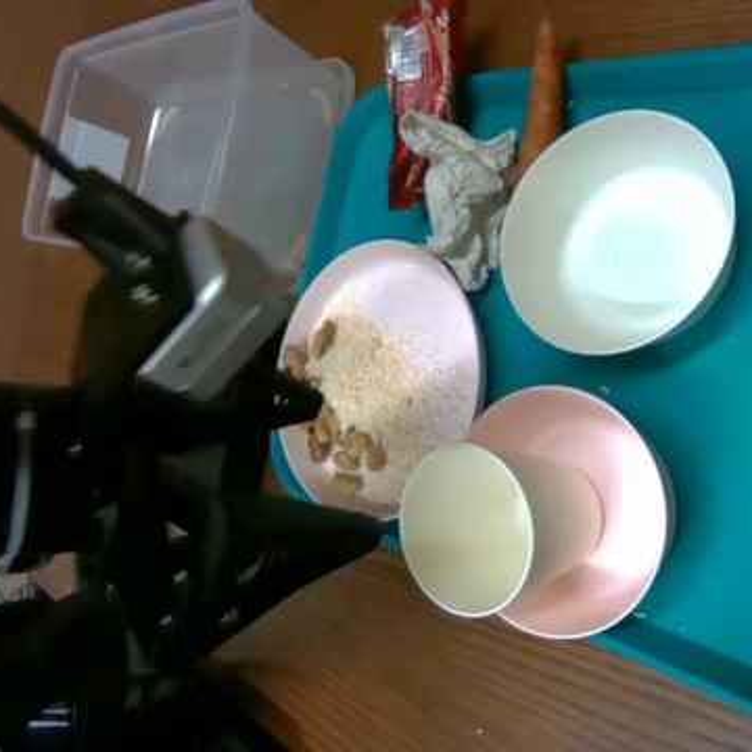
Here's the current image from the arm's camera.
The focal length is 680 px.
Planning a pinch grasp on the white round bowl at pixel 619,216: how wide is it? Answer in a sentence. I'd estimate 11.2cm.
When you look at this photo, can you tell me which of the two, the red wrapper at pixel 420,34 or the white round bowl at pixel 619,216, is positioned farther away from the camera that took it? Answer in a sentence. That's the red wrapper.
